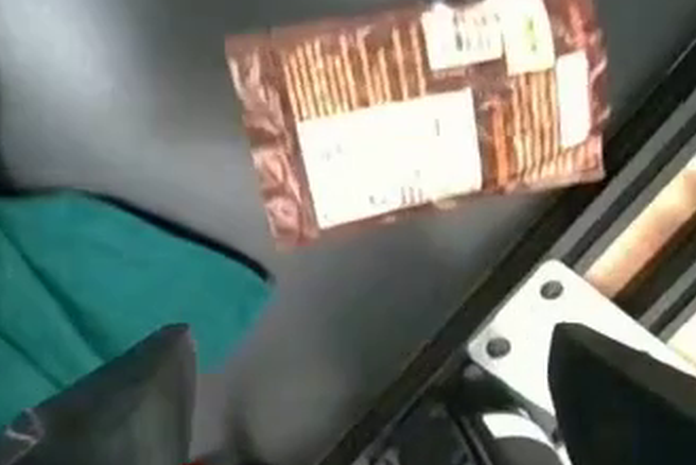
what in-plane offset gets the end effector aligned with the brown foil packet at column 416, row 105 in the wrist cam view
Report lengths in centimetres. Just the number. Positive means right and up.
[2.3, 1.5]

Forward distance along the gripper's pointing direction, fingertips to the brown foil packet at column 416, row 105? Report lengths in centimetres. Just the number.
15.4

